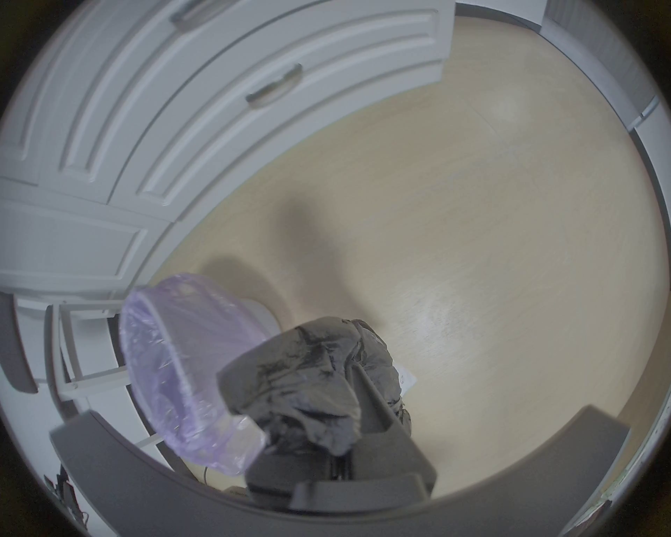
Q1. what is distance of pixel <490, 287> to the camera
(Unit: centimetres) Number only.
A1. 26.9

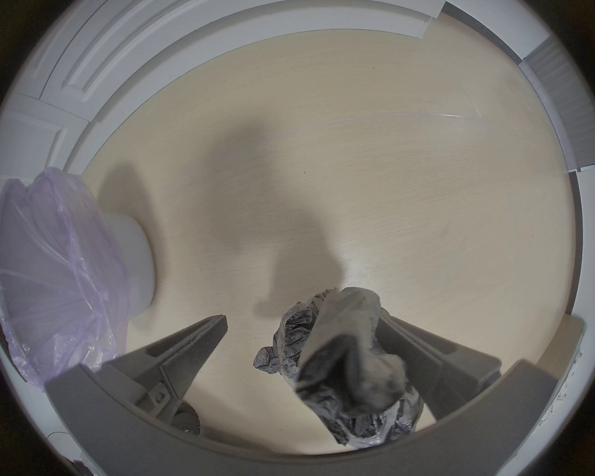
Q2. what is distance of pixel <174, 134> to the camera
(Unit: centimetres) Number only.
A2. 19.3

